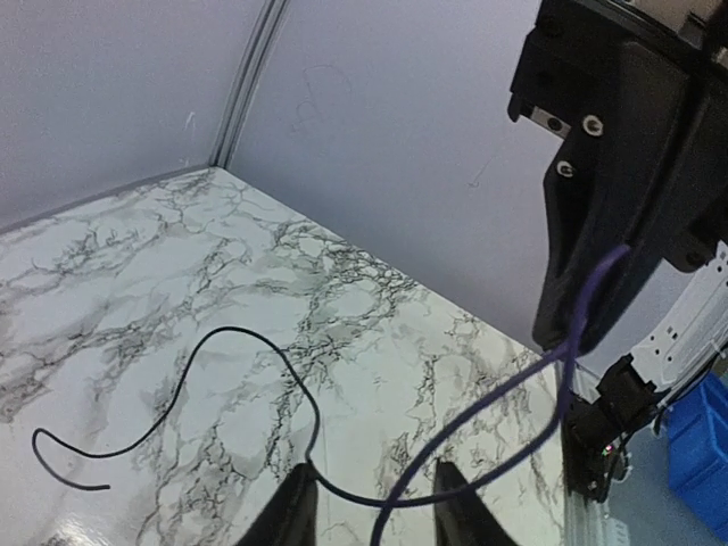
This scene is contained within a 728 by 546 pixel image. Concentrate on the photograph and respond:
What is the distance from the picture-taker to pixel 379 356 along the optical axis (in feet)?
1.426

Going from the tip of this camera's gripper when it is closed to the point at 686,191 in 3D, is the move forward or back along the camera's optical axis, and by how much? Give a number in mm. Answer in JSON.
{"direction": "back", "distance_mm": 30}

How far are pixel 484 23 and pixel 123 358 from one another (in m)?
0.632

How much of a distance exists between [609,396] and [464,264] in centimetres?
32.3

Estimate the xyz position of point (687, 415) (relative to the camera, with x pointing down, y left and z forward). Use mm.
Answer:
(262, -613, 536)

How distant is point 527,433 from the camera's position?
42.7 centimetres

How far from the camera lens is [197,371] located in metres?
0.311

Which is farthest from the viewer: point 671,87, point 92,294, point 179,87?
point 179,87

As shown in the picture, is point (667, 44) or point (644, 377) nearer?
point (667, 44)

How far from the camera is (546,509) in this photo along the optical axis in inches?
13.19

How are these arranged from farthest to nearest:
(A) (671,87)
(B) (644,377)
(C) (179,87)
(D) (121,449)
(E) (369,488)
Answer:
(C) (179,87)
(B) (644,377)
(E) (369,488)
(D) (121,449)
(A) (671,87)

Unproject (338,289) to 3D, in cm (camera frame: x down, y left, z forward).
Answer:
(1.2, 4.3, 51.0)

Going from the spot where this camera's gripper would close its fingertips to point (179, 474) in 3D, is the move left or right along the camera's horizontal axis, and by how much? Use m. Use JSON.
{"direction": "left", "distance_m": 0.140}

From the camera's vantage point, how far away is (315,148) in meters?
0.645

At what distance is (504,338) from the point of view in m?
0.594

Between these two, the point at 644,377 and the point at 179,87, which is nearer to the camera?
the point at 644,377

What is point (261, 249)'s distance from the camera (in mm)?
505

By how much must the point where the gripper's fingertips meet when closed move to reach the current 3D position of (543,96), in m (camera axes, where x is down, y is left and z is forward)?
(-0.118, -0.060, 0.023)

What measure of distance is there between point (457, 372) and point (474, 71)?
442mm

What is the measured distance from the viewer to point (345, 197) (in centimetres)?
66.3

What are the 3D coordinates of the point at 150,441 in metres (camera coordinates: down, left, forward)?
(0.121, 0.166, 0.239)

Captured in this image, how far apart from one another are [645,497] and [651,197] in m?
0.591

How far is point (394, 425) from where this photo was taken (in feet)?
1.178

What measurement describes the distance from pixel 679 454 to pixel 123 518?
2.580ft

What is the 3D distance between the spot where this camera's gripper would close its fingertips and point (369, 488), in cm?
23.1

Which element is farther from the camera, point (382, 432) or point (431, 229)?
point (431, 229)

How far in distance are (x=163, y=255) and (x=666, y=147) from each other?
0.463 m
